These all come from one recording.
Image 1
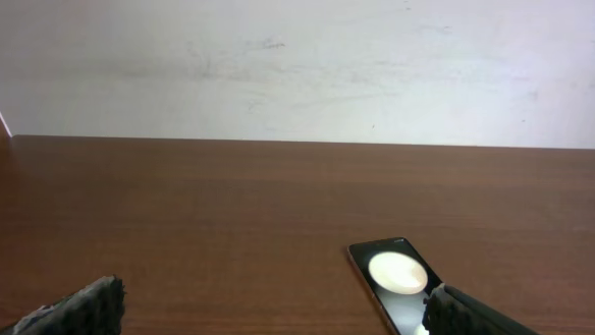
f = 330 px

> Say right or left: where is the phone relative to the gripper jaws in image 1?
Right
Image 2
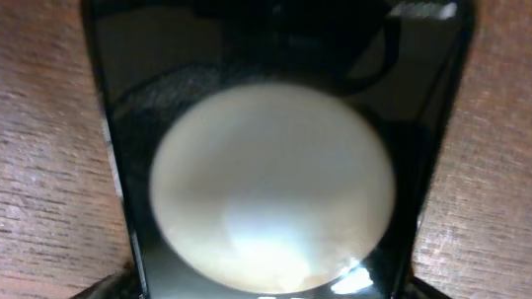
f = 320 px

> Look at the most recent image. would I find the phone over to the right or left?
Right
